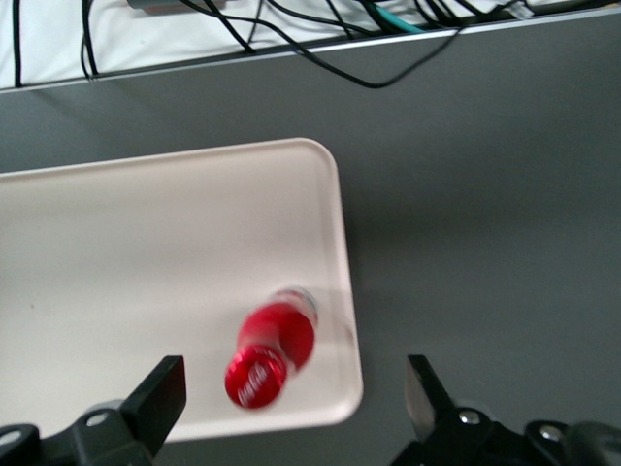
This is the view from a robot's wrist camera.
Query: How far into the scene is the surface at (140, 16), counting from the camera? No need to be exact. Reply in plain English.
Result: The camera is 374 millimeters from the surface at (140, 16).
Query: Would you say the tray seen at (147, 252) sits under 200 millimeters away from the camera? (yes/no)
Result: no
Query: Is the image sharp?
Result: No, it's somewhat blurry.
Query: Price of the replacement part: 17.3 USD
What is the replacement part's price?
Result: 17.3 USD
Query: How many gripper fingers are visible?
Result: There are two gripper fingers visible.
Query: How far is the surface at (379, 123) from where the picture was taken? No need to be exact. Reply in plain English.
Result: Approximately 364 millimeters.
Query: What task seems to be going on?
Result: Probably picking up or placing a bottle.
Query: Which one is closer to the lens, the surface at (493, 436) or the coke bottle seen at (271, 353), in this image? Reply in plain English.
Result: Pretty sure it's the surface at (493, 436).
